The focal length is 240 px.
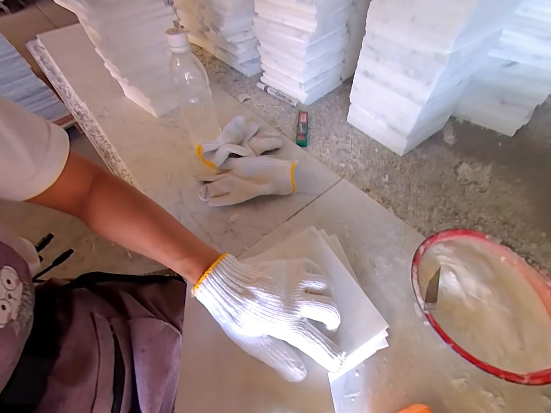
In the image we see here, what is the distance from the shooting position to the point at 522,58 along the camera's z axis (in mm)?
441

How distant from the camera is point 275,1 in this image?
495 millimetres

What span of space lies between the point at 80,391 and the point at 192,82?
18.02 inches

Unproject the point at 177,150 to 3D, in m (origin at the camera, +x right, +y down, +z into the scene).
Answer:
(-0.216, -0.124, 0.530)

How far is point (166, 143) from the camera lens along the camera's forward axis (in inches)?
21.24

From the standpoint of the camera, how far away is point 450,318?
28.9cm

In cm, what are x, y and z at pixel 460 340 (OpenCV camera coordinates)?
(21.1, 15.3, 27.4)

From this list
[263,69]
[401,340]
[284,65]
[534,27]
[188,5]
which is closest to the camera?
[401,340]

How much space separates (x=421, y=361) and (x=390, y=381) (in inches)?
1.86

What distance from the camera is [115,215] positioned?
0.911ft

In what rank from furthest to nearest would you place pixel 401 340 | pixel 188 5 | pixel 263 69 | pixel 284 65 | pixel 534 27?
pixel 188 5
pixel 263 69
pixel 284 65
pixel 534 27
pixel 401 340

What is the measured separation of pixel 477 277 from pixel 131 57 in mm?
727

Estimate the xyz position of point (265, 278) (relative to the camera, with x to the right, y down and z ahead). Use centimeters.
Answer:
(-1.0, 7.5, 25.1)

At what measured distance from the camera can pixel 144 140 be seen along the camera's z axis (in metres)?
0.542

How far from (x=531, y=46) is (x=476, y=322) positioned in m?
0.487

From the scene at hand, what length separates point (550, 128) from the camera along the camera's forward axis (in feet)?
1.728

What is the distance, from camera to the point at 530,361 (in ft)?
0.817

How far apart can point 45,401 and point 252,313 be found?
212 mm

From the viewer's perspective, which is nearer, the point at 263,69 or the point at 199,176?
the point at 199,176

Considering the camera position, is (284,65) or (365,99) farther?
(284,65)

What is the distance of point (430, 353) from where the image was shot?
0.293 meters

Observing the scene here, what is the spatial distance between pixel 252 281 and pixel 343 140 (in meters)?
0.400

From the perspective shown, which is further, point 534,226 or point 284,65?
point 284,65
